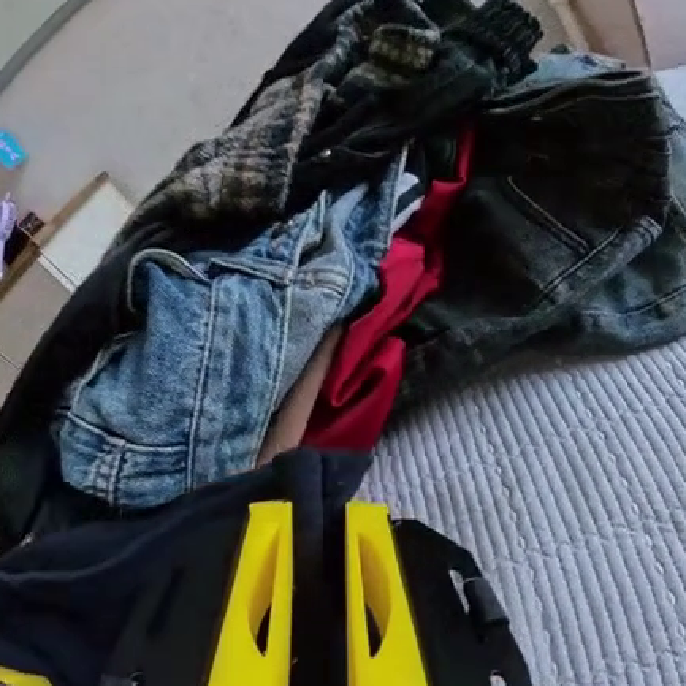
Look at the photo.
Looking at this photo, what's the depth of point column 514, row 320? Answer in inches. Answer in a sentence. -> Point column 514, row 320 sits 14.0 in from the camera.
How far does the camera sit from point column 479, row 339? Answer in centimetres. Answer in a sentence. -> The camera sees point column 479, row 339 at a depth of 36.6 cm.
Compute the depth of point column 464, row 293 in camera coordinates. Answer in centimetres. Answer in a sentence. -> Point column 464, row 293 is at a depth of 38.3 cm.
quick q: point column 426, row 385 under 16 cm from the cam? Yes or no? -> No
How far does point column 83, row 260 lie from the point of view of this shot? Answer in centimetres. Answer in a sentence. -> Measured from the camera, point column 83, row 260 is 104.7 cm away.
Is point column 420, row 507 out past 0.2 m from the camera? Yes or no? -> Yes
